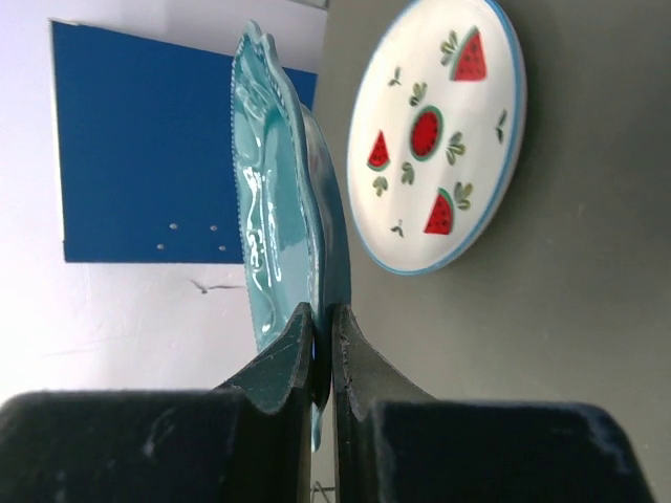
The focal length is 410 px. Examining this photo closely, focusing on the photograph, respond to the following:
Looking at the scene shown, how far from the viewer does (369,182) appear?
15.11 inches

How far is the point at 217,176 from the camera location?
54.5cm

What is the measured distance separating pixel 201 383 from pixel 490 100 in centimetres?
71.5

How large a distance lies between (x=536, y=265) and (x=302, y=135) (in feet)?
0.522

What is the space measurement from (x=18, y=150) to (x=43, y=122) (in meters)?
0.049

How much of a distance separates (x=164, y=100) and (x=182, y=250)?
0.200m

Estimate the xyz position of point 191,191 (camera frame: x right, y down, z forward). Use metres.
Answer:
(-0.190, -0.084, 0.541)

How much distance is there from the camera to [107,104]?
46.3 cm

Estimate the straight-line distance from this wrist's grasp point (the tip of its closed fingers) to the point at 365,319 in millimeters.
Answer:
266

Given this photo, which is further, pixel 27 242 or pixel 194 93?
pixel 27 242

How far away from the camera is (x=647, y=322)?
0.580 ft

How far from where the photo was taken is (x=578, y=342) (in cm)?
20.5

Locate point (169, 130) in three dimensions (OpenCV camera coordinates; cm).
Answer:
(-20.3, -15.2, 49.9)

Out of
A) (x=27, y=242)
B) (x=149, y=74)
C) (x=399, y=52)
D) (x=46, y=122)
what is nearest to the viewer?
(x=399, y=52)

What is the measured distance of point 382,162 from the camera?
368 millimetres

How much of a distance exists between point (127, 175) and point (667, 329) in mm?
534

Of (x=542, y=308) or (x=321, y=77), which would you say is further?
(x=321, y=77)

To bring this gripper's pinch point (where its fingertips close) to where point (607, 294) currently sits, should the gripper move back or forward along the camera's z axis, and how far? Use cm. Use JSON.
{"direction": "forward", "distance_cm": 4.3}

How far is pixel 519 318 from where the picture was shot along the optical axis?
9.41 inches

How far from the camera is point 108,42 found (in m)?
0.437

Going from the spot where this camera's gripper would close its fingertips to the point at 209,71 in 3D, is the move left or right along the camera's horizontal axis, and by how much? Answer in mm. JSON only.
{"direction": "left", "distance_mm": 147}

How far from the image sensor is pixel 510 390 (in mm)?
244

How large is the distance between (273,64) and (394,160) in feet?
0.670

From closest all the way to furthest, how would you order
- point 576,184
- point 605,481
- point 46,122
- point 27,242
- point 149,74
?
point 605,481
point 576,184
point 149,74
point 46,122
point 27,242

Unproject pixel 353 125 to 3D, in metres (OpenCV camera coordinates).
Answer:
(0.018, -0.124, 0.393)

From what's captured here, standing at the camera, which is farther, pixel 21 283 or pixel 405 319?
pixel 21 283

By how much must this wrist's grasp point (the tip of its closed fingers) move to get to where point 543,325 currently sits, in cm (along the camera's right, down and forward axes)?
(11.8, 1.8, 7.5)
